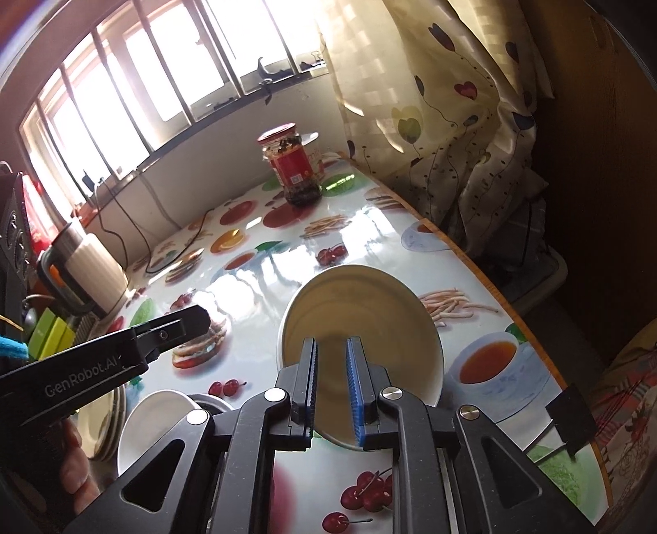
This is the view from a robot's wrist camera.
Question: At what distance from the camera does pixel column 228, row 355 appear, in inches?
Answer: 9.6 in.

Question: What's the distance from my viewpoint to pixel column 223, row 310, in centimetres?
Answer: 29.6 cm.

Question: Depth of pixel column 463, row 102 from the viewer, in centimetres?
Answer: 35.5 cm.

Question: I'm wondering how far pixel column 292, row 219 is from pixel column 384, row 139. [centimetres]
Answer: 25.2 cm.

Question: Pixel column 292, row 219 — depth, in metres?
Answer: 0.392 m.

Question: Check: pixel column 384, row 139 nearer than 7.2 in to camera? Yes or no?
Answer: No.

